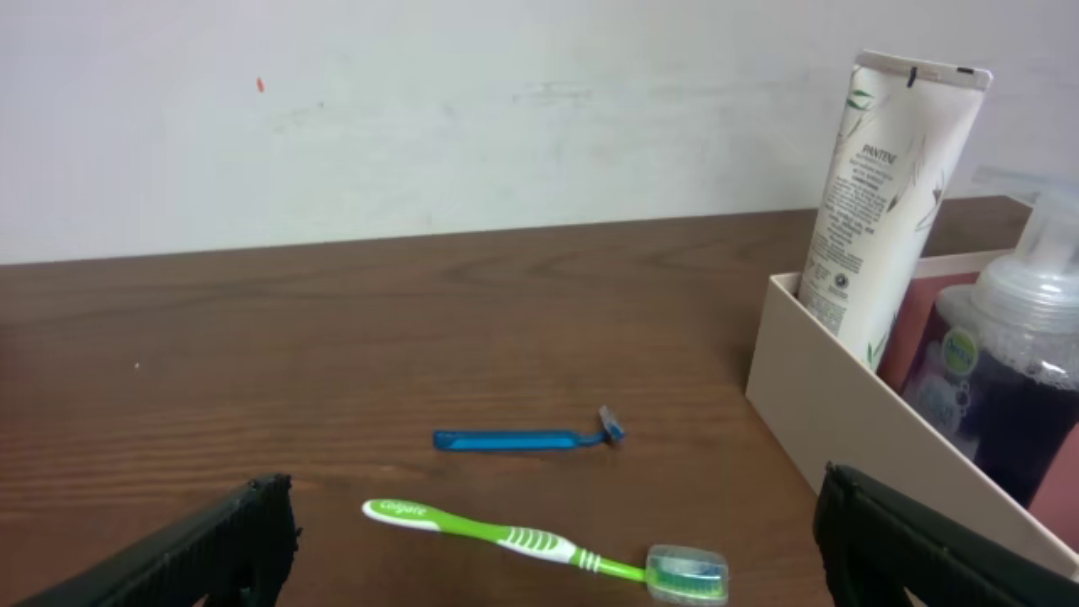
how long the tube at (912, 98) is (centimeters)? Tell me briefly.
End to end, the tube at (912, 98) spans about 12.8 cm.

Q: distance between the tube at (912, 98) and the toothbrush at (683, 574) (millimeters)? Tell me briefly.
As the crow flies, the tube at (912, 98) to the toothbrush at (683, 574) is 233 mm.

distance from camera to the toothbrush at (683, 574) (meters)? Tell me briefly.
Along the camera's viewing axis, the toothbrush at (683, 574) is 0.247 m out.

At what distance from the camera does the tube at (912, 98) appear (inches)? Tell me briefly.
The tube at (912, 98) sits 9.3 in from the camera.

